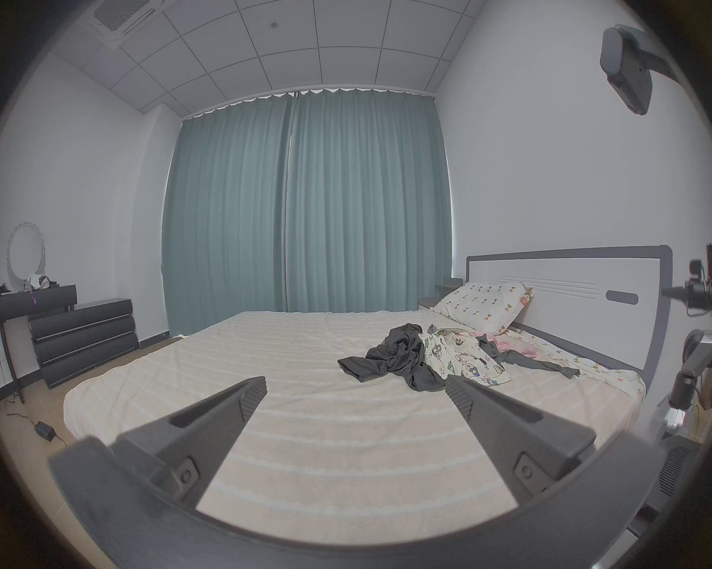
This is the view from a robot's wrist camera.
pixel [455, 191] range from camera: 1.67 m.
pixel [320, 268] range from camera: 1.79 m.
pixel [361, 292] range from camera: 1.82 m.
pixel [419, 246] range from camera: 1.86 m.
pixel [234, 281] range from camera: 1.78 m.
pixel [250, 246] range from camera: 1.75 m.
